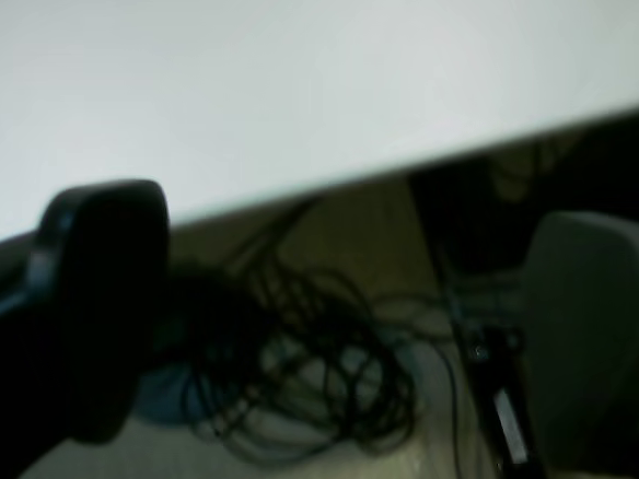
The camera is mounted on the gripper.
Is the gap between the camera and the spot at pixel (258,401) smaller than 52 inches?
yes
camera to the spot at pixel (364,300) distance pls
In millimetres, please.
919 millimetres or so.
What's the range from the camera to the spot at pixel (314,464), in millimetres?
897 millimetres, roughly.
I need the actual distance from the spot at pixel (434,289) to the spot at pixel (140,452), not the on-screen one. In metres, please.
Close to 0.520 metres.
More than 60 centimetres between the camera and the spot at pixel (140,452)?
yes
